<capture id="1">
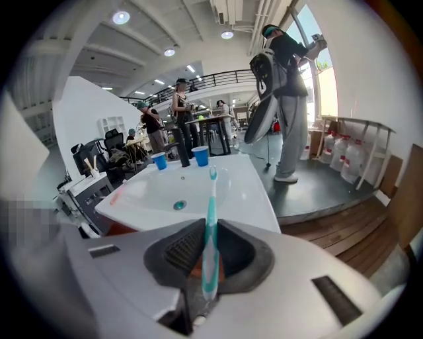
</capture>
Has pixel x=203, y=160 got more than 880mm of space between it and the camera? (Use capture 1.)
Nope
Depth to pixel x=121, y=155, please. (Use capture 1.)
Pixel x=121, y=155 is at a depth of 1607mm.
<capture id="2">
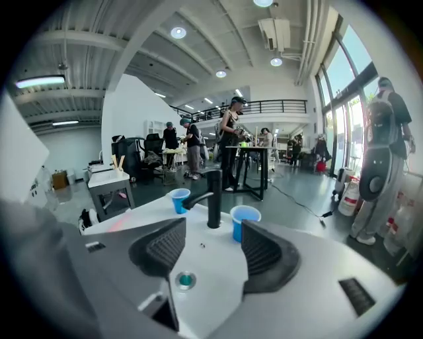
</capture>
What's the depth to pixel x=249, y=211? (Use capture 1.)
The scene depth at pixel x=249, y=211 is 188mm.
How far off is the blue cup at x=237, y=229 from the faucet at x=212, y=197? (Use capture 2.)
Taking depth into account, the faucet at x=212, y=197 and the blue cup at x=237, y=229 are 102mm apart.
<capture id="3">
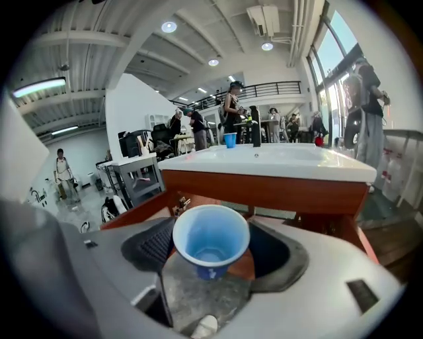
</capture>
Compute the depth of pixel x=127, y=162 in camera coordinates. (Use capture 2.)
Pixel x=127, y=162 is at a depth of 1837mm.
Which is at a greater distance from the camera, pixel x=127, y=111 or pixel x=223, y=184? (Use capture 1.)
Seen from the camera, of pixel x=127, y=111 and pixel x=223, y=184 the further one is pixel x=127, y=111.
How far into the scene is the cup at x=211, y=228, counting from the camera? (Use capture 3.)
The cup at x=211, y=228 sits 105mm from the camera.
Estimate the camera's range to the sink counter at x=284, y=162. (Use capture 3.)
The sink counter at x=284, y=162 sits 169mm from the camera.
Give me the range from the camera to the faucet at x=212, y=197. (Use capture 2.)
The camera is separated from the faucet at x=212, y=197 by 260mm.
